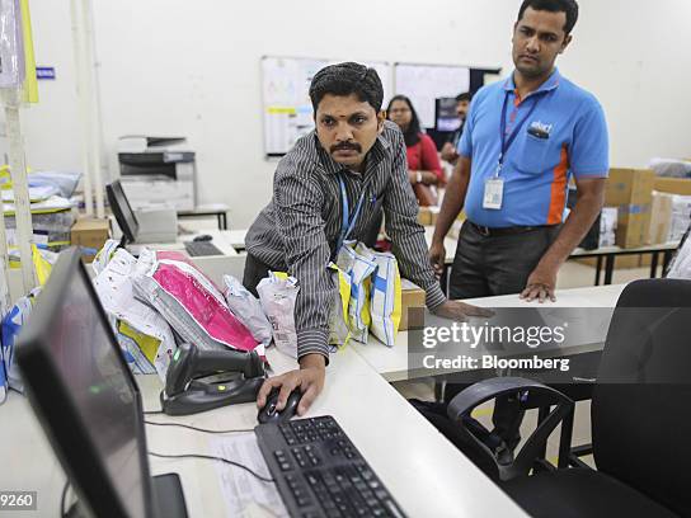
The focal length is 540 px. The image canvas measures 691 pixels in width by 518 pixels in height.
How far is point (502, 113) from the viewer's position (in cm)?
213

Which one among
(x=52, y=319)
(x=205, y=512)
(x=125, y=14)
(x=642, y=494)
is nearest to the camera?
(x=52, y=319)

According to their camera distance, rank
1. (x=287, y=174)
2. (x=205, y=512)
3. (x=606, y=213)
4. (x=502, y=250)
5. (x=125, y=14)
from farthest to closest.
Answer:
(x=125, y=14) > (x=606, y=213) > (x=502, y=250) > (x=287, y=174) > (x=205, y=512)

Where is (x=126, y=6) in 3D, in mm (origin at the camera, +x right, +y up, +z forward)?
(-1633, 1878, 4020)

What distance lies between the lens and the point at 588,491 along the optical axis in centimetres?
119

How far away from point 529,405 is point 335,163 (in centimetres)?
81

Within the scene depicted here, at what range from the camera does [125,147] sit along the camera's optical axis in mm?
3634

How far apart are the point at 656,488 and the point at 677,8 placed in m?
6.26

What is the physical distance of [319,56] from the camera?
181 inches

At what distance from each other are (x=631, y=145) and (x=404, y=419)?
231 inches

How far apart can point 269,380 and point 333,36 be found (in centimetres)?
407

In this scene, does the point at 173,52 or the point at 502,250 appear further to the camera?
the point at 173,52

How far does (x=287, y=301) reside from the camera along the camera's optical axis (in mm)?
1412

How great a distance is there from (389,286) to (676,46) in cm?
601

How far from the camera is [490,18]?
5.07 metres

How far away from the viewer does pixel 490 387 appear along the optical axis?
1.25 meters

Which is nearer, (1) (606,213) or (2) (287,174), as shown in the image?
(2) (287,174)

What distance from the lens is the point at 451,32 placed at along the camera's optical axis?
4.99 m

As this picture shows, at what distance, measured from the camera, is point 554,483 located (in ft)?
3.99

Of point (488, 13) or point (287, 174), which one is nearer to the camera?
point (287, 174)

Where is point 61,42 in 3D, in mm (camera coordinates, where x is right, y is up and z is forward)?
(-2059, 1570, 3907)

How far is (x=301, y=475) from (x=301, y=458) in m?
0.04

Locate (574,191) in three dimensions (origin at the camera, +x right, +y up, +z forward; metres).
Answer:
(1.00, 0.30, 2.37)
